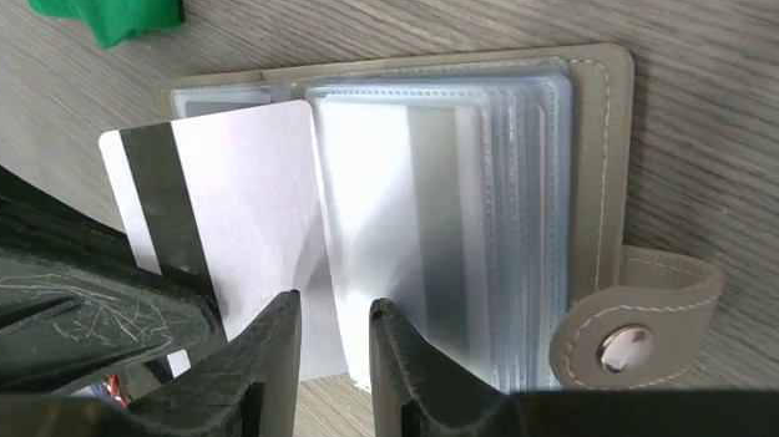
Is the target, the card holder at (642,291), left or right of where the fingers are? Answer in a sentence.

Relative to the gripper, the card holder is on the right.

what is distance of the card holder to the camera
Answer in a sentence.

Along the camera's viewing axis, the card holder is 0.09 meters out.

